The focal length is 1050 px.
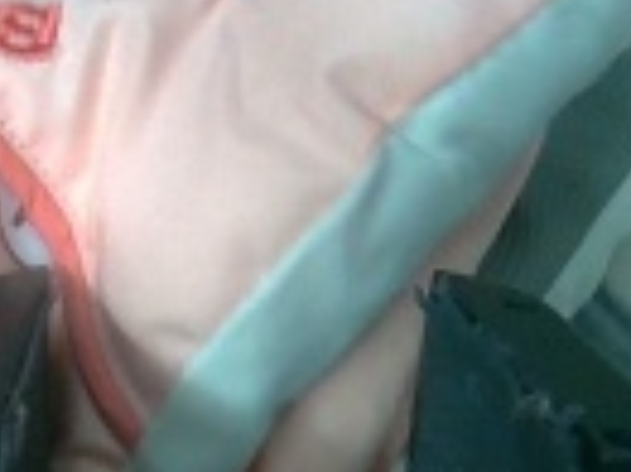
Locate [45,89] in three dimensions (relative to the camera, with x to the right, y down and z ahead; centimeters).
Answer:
(-2.8, -1.5, 10.7)

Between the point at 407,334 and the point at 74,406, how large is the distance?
32 millimetres

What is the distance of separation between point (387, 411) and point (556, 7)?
42 mm

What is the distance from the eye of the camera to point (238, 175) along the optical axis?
94 mm

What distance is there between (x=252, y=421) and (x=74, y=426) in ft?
0.052

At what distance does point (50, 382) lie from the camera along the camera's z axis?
0.089 metres

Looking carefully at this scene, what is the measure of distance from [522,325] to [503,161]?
18 mm

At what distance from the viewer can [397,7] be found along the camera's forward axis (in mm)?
106

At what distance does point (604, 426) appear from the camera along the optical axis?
73mm

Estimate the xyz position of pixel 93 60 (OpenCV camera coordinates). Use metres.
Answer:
(-0.023, -0.018, 0.107)

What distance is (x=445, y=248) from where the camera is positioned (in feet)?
0.335

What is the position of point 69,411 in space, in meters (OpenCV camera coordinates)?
(-0.022, 0.016, 0.090)

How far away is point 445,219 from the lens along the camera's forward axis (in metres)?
0.098

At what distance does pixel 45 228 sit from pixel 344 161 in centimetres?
2.7

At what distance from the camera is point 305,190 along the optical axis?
0.090 m

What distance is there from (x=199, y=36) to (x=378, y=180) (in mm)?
30

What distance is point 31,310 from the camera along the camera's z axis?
85 mm

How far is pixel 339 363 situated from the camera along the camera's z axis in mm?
97
